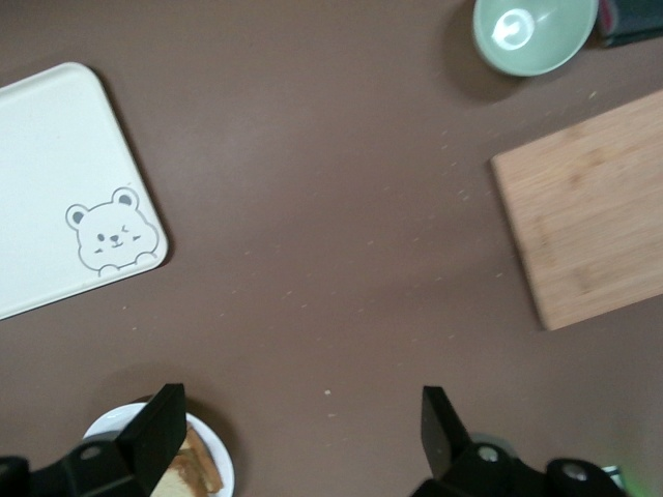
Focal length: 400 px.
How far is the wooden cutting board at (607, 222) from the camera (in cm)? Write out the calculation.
Real size ≈ 23.4 cm
Edges: (575, 125), (634, 301)
Size in the image = sqrt((634 - 575)^2 + (301 - 125)^2) = 186 px
Distance = focal length * real size / size in the image = 400 * 23.4 / 186 = 50.3 cm
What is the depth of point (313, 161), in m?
0.503
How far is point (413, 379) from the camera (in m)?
0.558
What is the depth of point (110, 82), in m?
0.497
